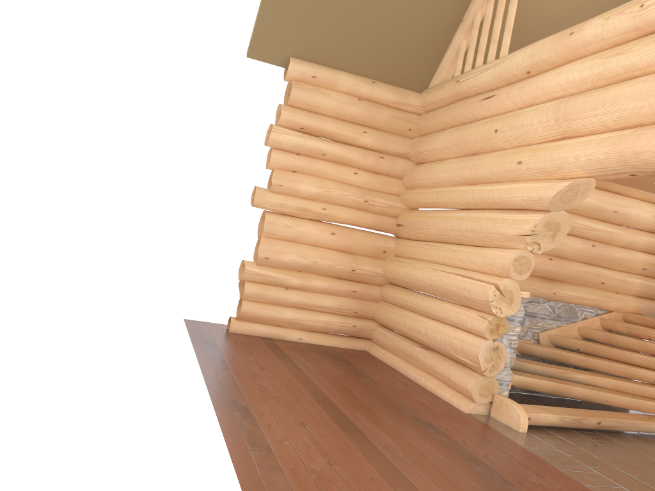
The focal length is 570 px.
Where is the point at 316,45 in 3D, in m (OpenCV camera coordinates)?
(-0.16, -3.08, 8.74)

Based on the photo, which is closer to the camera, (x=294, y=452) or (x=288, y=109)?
(x=294, y=452)

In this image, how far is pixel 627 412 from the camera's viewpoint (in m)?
8.45

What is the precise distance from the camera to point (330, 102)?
8.92 meters

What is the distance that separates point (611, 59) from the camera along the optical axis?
550cm

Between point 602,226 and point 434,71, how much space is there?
11.7 ft

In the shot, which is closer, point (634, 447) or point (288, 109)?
point (634, 447)

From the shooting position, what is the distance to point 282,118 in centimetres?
871

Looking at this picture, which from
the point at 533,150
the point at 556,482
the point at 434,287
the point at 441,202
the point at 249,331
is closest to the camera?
the point at 556,482

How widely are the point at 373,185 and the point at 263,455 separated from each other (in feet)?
19.3

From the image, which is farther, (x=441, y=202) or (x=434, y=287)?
(x=441, y=202)

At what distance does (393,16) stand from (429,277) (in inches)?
157

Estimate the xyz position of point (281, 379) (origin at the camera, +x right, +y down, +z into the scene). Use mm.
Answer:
(-525, 1538, 6511)

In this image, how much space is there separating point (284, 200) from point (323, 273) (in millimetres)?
1340

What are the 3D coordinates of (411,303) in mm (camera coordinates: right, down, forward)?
(1242, 864, 8372)

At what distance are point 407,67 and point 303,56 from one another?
5.58 ft

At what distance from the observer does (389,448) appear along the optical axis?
4858mm

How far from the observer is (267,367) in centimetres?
693

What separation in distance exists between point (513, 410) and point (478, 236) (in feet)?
7.06

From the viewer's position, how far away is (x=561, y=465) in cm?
528

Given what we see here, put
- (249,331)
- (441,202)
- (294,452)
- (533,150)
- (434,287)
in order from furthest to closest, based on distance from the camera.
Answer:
(249,331)
(441,202)
(434,287)
(533,150)
(294,452)

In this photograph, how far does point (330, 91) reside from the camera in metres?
8.99

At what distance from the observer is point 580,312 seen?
8.62 m
